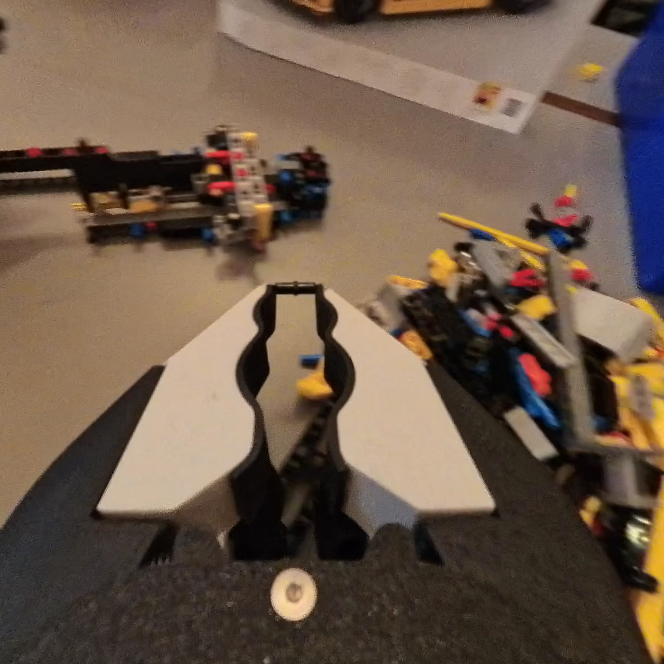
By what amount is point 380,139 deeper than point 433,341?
10.3 cm
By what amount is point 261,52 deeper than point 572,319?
12.1 cm
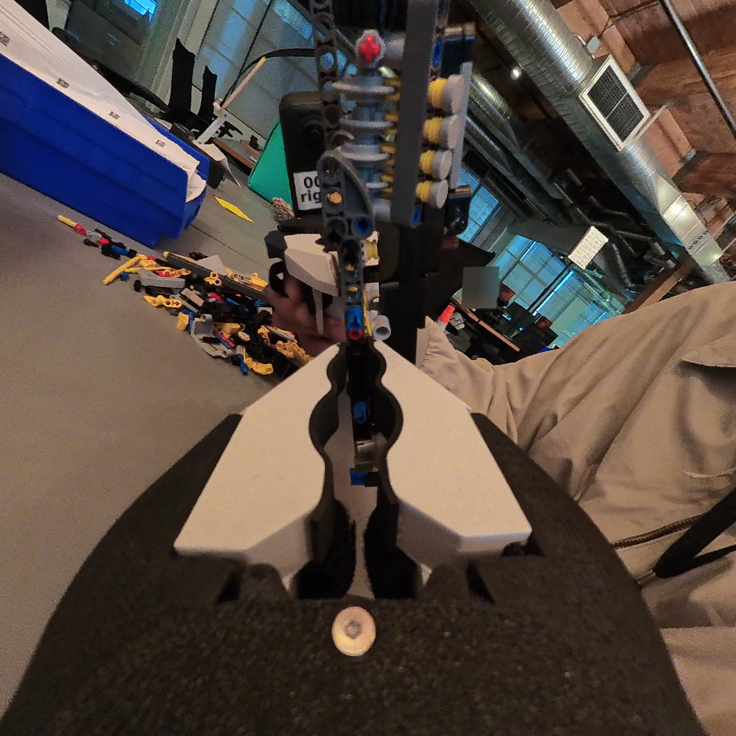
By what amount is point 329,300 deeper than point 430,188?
14.7 cm
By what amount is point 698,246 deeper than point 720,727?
389.0 cm
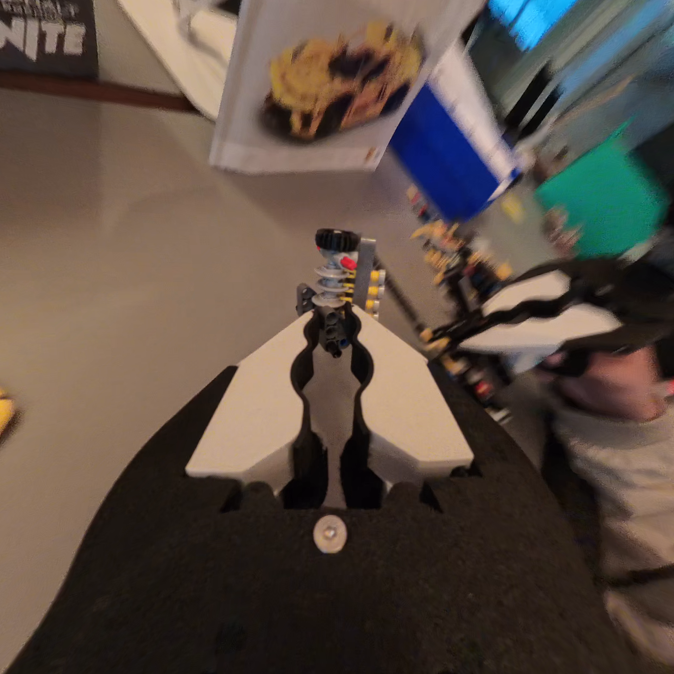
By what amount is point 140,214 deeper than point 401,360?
9.2 cm
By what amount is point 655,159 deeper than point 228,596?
417.5 cm
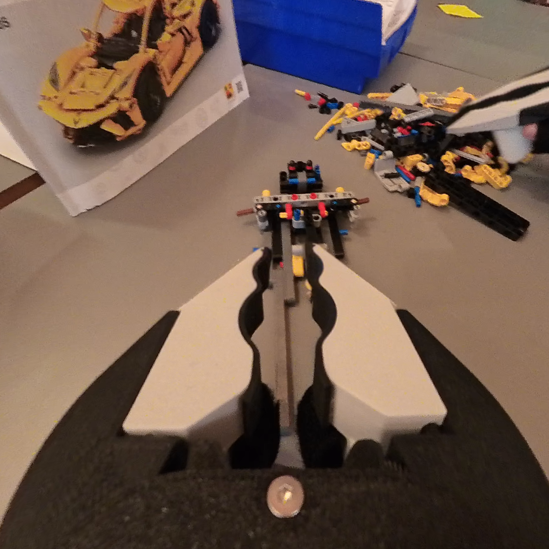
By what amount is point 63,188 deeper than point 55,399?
7.0 cm
